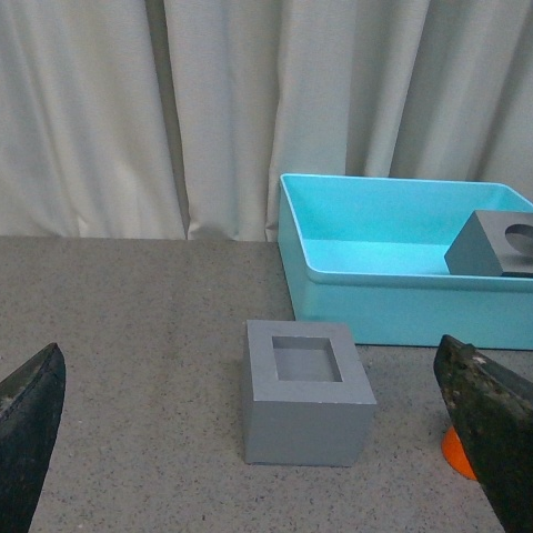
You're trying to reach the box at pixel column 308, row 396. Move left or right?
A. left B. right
B

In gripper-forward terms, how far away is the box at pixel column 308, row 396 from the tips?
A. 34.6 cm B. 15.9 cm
B

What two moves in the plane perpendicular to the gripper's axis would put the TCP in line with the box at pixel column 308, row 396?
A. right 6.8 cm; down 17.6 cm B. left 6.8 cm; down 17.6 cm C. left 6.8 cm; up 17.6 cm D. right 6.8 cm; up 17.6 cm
A

